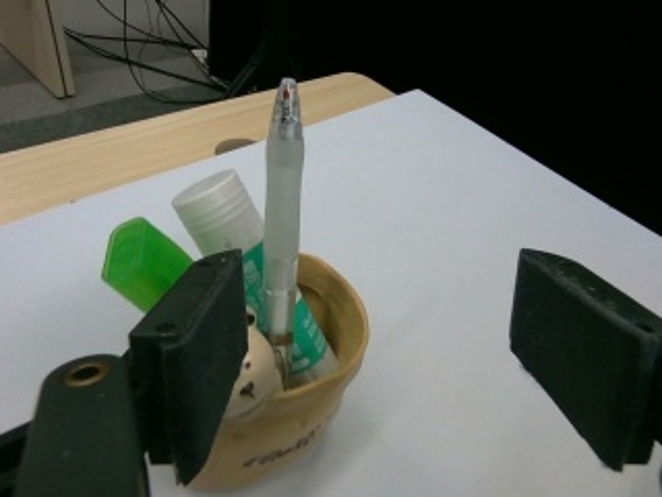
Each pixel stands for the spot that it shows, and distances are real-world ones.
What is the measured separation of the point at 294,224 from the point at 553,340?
0.082 meters

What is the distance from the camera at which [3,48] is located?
166.0cm

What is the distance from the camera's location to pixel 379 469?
0.216m

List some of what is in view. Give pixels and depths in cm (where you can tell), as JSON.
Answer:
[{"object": "clear pen", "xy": [282, 208]}, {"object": "white-capped teal tube", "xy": [218, 214], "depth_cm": 15.4}, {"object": "green marker", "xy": [141, 257], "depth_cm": 13.1}, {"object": "tan paper cup", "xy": [319, 400], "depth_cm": 16.5}]

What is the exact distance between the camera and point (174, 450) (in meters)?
0.071

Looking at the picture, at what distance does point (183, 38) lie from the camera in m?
1.946

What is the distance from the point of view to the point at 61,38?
55.92 inches

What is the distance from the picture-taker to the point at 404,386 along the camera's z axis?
25.1cm

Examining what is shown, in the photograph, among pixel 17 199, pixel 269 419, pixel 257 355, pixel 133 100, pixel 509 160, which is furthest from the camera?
pixel 133 100

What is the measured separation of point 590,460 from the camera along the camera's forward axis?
0.795ft

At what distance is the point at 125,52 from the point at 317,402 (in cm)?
203.6

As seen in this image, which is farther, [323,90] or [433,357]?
[323,90]

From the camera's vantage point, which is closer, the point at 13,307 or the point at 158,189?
the point at 13,307

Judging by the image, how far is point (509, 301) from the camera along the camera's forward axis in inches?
12.49

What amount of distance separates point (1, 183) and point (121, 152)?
8.7cm

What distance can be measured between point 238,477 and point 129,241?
106 millimetres

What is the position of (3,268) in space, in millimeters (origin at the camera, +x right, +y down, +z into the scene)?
(-181, 11, 251)

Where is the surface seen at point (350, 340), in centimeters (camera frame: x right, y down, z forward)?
(0.8, 3.8, 18.7)
